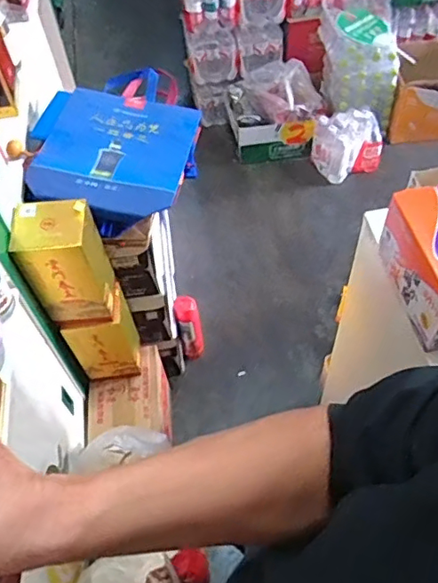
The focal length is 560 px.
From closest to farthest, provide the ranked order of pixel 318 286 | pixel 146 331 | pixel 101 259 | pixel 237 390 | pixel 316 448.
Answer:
pixel 316 448 → pixel 101 259 → pixel 146 331 → pixel 237 390 → pixel 318 286

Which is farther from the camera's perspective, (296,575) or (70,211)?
(70,211)

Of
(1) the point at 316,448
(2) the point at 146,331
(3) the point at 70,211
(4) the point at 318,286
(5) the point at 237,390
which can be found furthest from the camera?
(4) the point at 318,286

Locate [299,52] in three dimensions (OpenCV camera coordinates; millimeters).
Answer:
(316, -936, 2142)

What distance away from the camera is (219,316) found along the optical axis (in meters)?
1.81

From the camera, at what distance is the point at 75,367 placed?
1.33 meters

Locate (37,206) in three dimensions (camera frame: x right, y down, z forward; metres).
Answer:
(-0.338, -0.159, 1.045)

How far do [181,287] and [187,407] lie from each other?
0.39m

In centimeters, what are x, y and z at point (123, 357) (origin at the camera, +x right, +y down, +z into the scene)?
(-23.3, 15.9, 137.7)

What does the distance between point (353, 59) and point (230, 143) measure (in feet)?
1.89

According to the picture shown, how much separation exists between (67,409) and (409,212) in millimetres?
909

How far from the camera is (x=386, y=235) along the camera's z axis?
2.640 feet

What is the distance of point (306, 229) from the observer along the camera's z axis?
2.11 metres

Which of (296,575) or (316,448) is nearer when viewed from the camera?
(296,575)

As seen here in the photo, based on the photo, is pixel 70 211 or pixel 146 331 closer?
pixel 70 211

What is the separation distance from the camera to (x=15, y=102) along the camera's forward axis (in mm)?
1310

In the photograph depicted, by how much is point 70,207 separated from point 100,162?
20.1cm

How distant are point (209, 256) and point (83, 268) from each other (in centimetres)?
93.9

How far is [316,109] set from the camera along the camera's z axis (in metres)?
2.20

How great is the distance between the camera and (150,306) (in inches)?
55.50

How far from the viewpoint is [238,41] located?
6.771 ft

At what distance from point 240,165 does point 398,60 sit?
0.71 metres

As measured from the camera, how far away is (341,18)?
1976 millimetres
